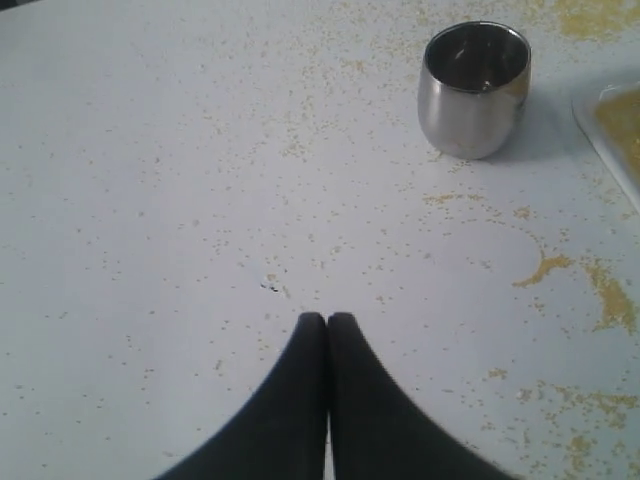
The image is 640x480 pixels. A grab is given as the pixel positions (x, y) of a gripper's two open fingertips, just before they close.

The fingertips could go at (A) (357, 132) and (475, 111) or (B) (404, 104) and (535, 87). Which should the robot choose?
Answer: B

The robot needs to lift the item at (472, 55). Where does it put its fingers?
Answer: [[405, 91], [543, 94]]

